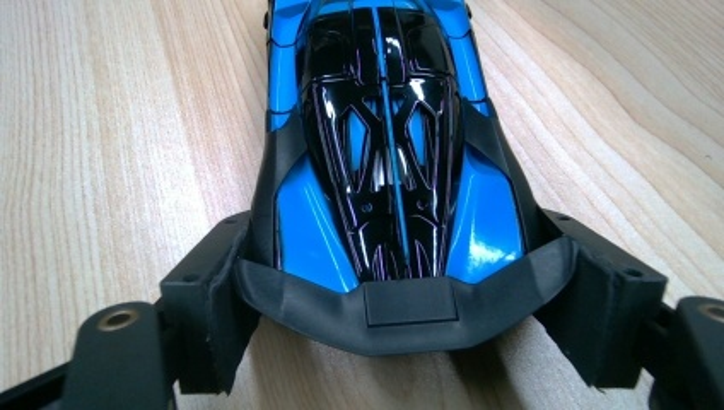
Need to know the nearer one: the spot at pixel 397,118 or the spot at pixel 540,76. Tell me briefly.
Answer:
Should be the spot at pixel 397,118.
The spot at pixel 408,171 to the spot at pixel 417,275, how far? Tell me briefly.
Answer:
Roughly 2.3 centimeters in a straight line.
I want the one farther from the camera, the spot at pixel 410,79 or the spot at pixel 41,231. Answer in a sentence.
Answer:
The spot at pixel 41,231 is the more distant one.
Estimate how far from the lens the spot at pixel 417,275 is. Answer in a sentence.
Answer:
I'd estimate 7.3 centimeters.
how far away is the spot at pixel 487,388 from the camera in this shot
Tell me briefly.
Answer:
Around 9.4 centimeters.
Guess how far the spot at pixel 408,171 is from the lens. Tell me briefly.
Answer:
Looks like 8.1 centimeters.
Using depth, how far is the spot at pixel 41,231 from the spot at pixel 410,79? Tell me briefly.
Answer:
Just about 11.7 centimeters.
